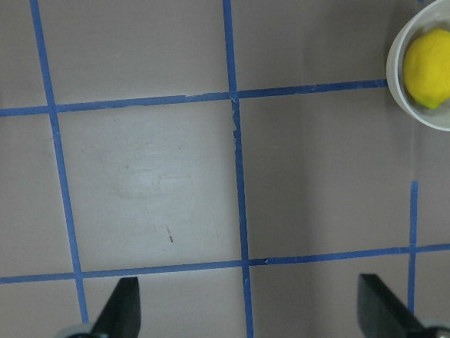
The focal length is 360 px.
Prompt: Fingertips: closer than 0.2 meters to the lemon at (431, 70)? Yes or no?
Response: no

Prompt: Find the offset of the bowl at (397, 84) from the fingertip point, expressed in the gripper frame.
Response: right 0.18 meters, up 0.11 meters, forward 0.25 meters

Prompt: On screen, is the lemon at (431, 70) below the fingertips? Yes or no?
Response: no

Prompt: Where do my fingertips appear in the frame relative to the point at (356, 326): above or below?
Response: above

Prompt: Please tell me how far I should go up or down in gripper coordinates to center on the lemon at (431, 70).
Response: up 0.13 meters

